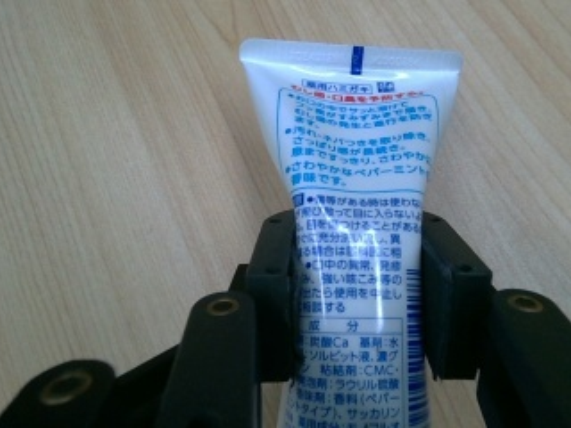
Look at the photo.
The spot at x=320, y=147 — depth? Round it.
9 cm
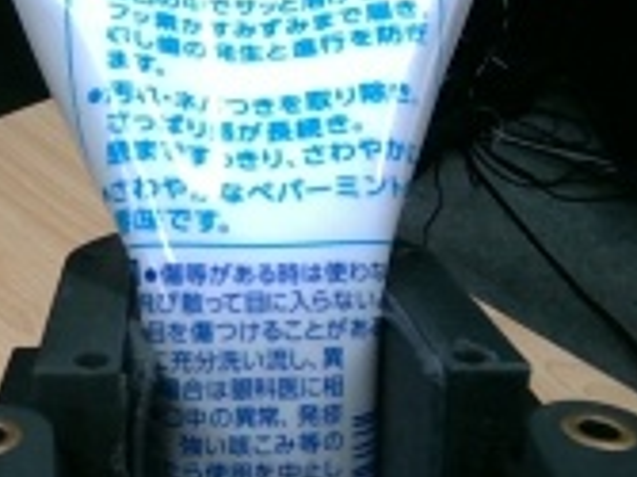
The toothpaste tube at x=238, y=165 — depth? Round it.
9 cm
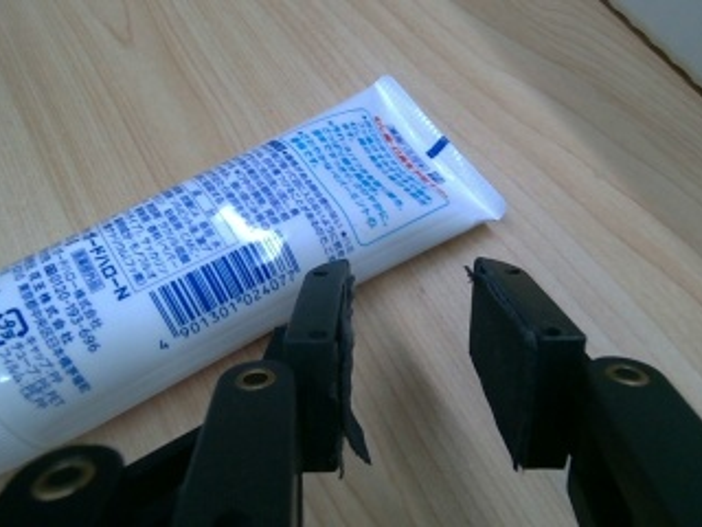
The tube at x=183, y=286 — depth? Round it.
11 cm
